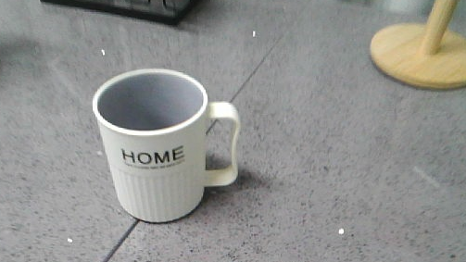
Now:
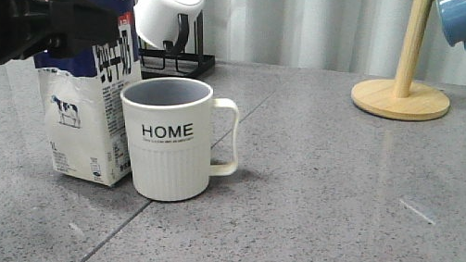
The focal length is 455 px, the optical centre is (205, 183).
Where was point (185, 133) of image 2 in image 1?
[175, 157]
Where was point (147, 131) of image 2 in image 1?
[129, 157]
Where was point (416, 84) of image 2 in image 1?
[447, 33]
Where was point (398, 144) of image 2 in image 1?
[422, 128]
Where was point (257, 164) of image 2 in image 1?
[258, 160]
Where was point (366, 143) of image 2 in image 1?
[384, 127]
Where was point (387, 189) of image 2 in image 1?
[407, 201]
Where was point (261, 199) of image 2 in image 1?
[263, 217]
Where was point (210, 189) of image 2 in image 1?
[205, 201]
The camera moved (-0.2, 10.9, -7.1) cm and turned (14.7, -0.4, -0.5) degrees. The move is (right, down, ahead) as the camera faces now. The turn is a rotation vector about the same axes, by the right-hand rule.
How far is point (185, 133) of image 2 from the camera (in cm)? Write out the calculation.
In image 1: (175, 157)
Lens distortion: small
With the camera's turn undone = (175, 157) rotated by (-14.7, 0.4, 0.5) degrees = (177, 275)
Shift in y = 275 - 133 = 142 px
Pixels from centre = 275 - 183 = 92 px
Depth = (focal length * move down - pixels from centre * move ahead) / shift = (455 * 10.9 - 92 * (-7.1)) / 142 = (4959.5 - (-653.2)) / 142 = 5612.7 / 142 = 39.5 cm
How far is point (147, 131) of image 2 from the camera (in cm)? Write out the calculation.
In image 1: (129, 157)
Lens distortion: small
With the camera's turn undone = (129, 157) rotated by (-14.7, 0.4, 0.5) degrees = (131, 274)
Shift in y = 274 - 131 = 143 px
Pixels from centre = 274 - 183 = 91 px
Depth = (focal length * move down - pixels from centre * move ahead) / shift = (455 * 10.9 - 91 * (-7.1)) / 143 = (4959.5 - (-646.1)) / 143 = 5605.6 / 143 = 39.2 cm
